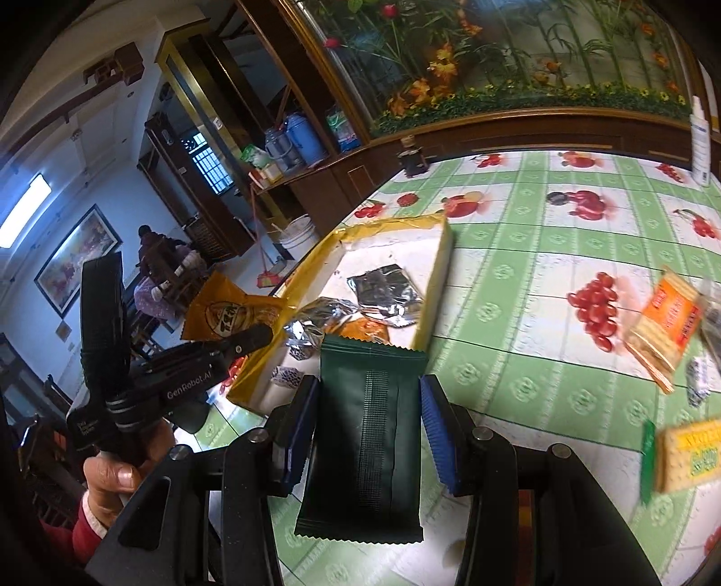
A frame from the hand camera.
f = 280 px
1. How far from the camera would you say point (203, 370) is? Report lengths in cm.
Approximately 13.6 cm.
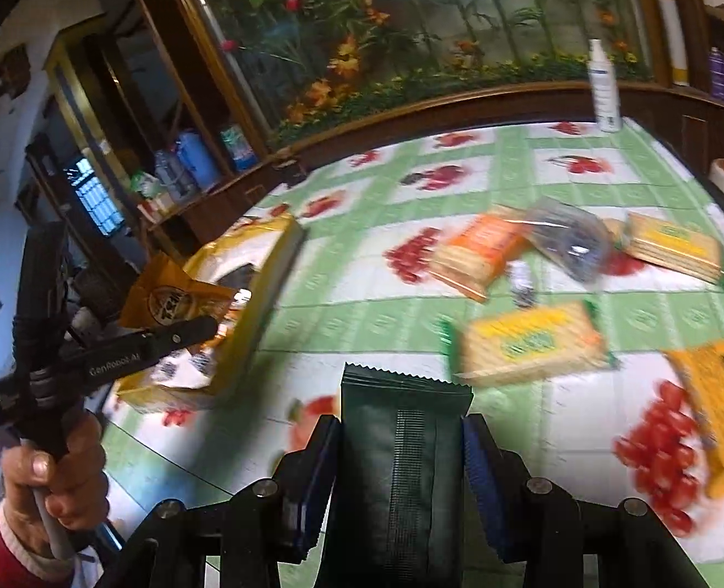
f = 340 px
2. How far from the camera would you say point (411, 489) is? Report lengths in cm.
Approximately 9.6 cm.
